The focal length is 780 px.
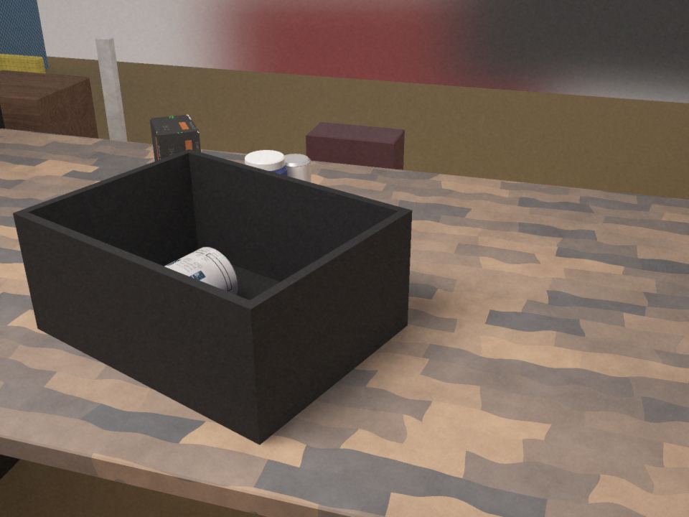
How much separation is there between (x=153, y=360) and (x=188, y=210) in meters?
0.36

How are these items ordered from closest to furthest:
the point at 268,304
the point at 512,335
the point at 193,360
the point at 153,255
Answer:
the point at 268,304, the point at 193,360, the point at 512,335, the point at 153,255

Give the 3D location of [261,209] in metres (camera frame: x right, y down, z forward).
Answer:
(-0.120, -0.071, 1.121)

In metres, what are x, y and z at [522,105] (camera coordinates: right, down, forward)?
(1.163, -0.994, 5.059)

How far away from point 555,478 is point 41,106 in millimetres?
1776

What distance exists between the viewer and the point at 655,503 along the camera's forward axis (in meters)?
0.76

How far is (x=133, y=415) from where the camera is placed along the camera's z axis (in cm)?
88.2

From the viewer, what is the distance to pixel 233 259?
3.938ft

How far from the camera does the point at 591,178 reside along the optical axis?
389.7cm

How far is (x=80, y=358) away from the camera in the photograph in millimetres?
984

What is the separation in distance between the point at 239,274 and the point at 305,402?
340 mm

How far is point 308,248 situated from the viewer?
1.09 metres

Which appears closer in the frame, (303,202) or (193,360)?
(193,360)

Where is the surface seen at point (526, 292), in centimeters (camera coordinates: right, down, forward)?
(26.5, 5.0, 113.2)

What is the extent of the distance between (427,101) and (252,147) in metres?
1.41

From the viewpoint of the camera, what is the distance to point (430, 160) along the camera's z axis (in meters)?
4.14

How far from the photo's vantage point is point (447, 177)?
1545mm

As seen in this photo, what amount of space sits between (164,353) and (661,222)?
0.90 m

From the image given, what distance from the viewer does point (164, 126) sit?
4.121 ft

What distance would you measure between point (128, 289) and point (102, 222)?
23.1 centimetres

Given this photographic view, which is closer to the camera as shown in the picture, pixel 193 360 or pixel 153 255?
pixel 193 360

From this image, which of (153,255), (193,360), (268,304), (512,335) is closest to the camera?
(268,304)
